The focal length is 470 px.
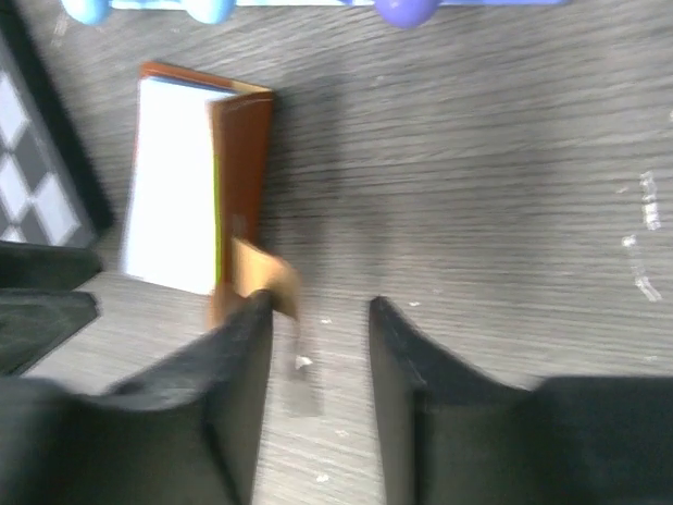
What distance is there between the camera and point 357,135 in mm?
184

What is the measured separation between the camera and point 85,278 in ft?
0.813

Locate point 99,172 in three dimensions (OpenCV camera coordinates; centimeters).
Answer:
(-14.5, -4.9, 28.2)

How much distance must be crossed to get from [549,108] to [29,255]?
242 millimetres

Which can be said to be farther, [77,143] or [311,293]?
[77,143]

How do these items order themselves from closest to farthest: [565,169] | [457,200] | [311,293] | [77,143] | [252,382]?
[252,382]
[565,169]
[457,200]
[311,293]
[77,143]

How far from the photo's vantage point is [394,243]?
0.609 ft

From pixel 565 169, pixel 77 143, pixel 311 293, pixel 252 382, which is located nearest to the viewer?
pixel 252 382

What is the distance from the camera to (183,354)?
95 mm

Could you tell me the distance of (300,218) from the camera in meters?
0.207

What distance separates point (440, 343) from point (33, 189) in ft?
0.867

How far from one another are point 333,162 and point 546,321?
0.100 m

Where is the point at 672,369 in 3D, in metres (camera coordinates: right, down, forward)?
(0.103, 0.036, 0.144)

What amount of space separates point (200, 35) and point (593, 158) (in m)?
0.174

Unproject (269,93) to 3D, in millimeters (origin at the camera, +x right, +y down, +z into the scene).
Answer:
(-29, -68, 200)

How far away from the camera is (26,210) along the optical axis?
300 millimetres

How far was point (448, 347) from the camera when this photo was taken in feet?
0.600

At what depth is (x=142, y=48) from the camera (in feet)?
0.783

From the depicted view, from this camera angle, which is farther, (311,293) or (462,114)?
(311,293)

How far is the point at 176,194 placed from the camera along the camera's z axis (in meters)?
0.206

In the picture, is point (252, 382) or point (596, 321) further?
point (596, 321)

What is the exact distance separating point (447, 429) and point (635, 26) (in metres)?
0.133

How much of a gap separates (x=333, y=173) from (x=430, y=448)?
145mm
